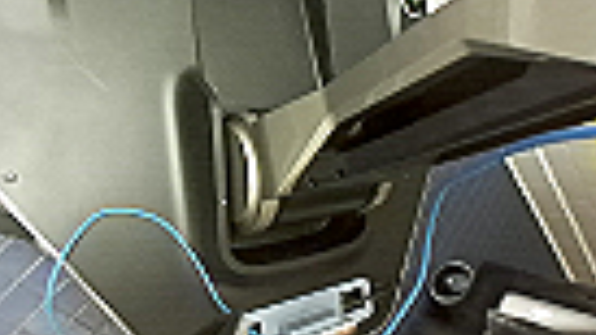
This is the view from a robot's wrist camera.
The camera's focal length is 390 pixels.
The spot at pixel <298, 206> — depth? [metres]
0.389 metres

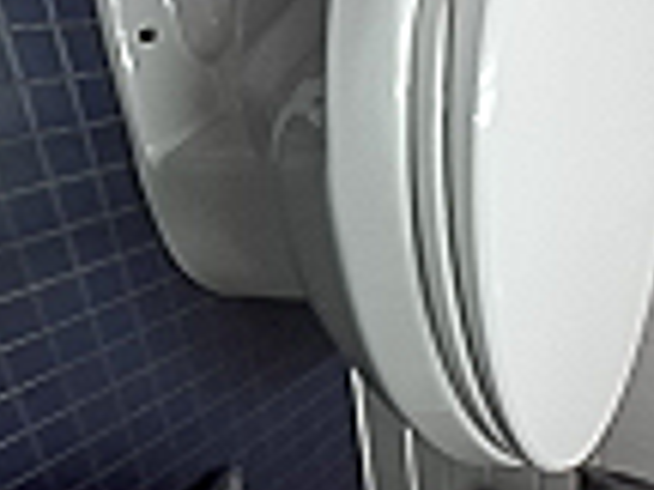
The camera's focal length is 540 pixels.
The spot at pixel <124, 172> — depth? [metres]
0.603 metres

